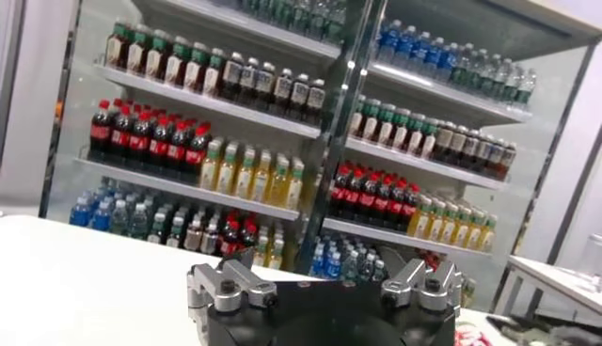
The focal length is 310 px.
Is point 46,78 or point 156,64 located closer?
point 156,64

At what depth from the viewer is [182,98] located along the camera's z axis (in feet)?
4.041

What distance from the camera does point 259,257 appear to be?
138.0cm

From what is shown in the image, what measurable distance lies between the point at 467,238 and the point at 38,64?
2.442m

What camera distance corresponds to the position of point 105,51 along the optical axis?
1.236m

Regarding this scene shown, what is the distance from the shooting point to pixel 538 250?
247.1cm

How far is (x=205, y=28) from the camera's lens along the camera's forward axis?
57.49 inches

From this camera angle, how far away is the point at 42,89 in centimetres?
169.3

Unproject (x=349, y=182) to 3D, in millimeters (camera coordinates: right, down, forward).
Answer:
(220, 22, 1425)

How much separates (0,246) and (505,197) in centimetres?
186.9

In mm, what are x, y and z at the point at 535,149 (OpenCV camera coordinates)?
(1146, -142, 1503)

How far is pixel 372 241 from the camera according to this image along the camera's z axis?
1711mm

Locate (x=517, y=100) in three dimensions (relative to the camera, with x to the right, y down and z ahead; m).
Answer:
(1.144, -0.411, 1.624)

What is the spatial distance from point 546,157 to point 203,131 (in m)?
1.587

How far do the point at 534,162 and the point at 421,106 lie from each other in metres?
0.604

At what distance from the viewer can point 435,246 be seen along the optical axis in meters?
1.484

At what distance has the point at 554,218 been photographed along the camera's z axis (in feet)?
8.035

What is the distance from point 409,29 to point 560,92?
79.3cm

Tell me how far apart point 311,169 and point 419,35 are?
2.715 ft
